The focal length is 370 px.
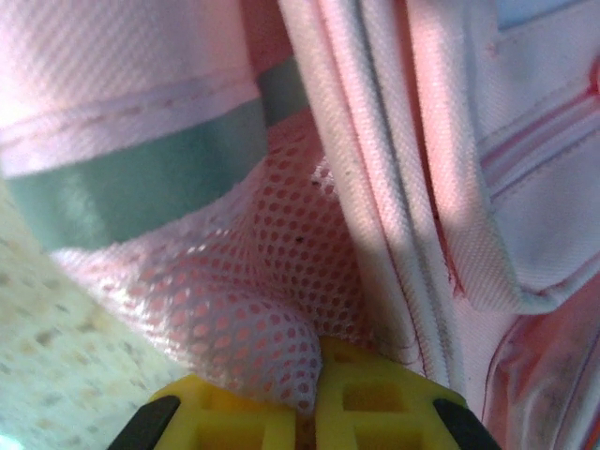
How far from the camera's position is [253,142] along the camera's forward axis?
0.065 metres

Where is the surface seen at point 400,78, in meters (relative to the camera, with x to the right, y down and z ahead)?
(0.018, -0.026, 0.064)

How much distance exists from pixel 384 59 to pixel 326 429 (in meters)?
0.060

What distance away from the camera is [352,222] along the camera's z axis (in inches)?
2.84

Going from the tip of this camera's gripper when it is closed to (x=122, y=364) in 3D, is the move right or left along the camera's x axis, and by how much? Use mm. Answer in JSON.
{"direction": "left", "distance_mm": 51}

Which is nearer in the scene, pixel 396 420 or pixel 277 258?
pixel 396 420

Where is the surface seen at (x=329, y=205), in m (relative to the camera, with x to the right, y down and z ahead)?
(0.006, -0.004, 0.079)

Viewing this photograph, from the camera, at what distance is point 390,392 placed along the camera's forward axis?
0.067 m

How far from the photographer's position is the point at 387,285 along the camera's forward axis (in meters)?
0.075

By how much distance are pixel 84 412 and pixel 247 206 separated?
0.260 ft

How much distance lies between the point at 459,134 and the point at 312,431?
0.061m

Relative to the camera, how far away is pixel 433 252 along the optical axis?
0.075 meters

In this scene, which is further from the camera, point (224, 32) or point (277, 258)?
point (277, 258)

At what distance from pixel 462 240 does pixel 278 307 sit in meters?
0.043

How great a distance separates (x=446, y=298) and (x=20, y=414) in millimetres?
105

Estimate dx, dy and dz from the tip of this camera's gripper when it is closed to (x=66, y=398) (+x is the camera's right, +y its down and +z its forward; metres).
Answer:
(-0.062, 0.011, 0.001)

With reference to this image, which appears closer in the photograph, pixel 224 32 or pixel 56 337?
pixel 224 32

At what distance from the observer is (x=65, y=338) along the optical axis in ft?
0.299

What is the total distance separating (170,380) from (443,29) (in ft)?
0.382

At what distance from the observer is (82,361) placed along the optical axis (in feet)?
0.311

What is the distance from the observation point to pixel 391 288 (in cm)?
7.5

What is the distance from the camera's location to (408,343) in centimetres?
7.9

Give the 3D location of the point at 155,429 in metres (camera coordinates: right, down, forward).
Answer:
(-0.022, 0.031, 0.055)

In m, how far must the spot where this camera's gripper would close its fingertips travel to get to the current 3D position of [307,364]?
0.030
